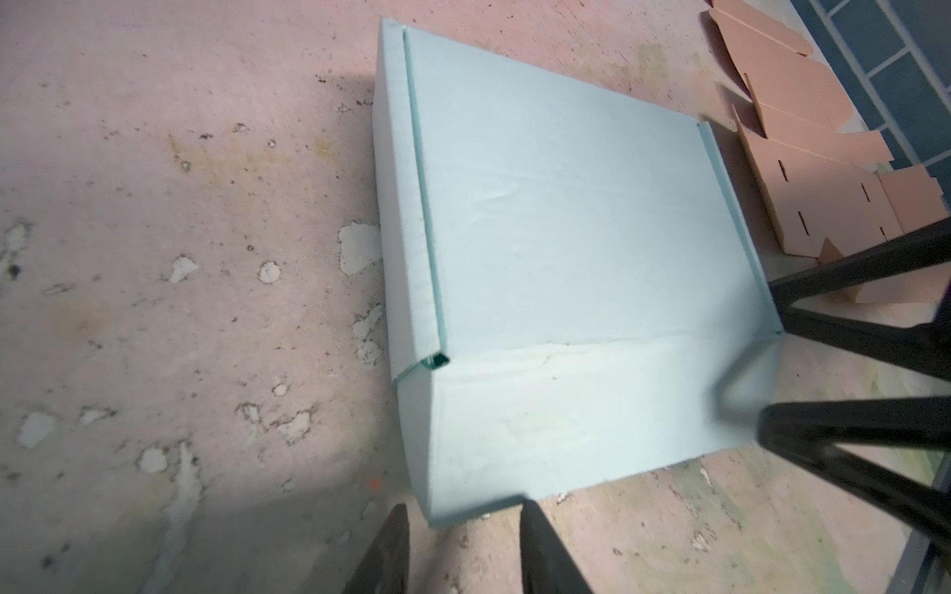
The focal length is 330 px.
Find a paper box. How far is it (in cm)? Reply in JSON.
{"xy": [586, 330], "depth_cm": 10.0}
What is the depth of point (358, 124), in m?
0.14
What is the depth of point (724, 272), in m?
0.13
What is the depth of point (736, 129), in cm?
26.7
